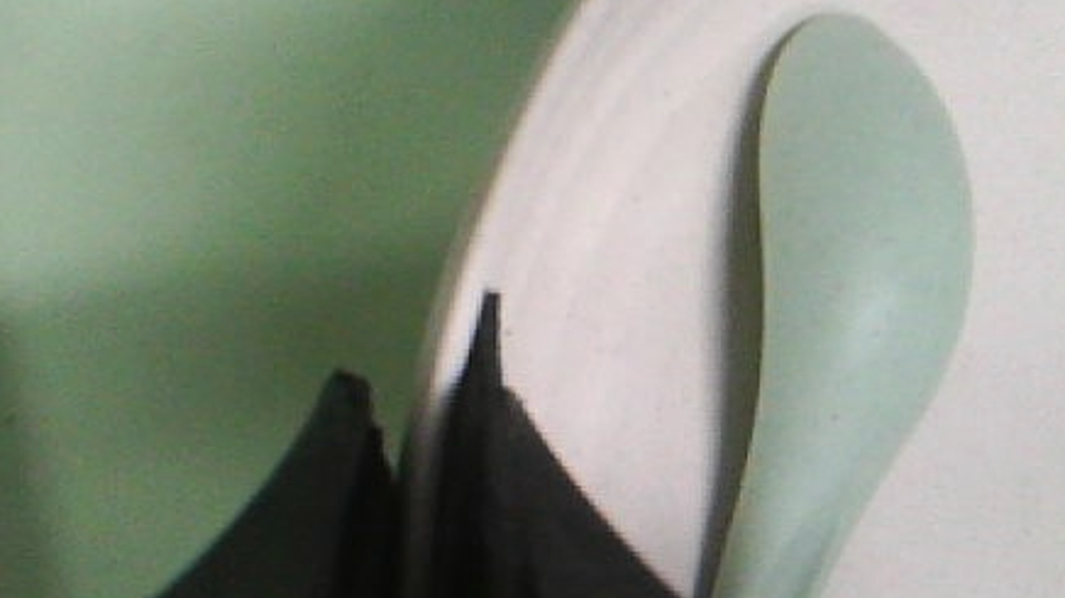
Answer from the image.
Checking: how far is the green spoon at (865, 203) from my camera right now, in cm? The green spoon at (865, 203) appears at a camera distance of 18.1 centimetres.
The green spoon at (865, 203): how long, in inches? Lengthwise, the green spoon at (865, 203) comes in at around 3.2 inches.
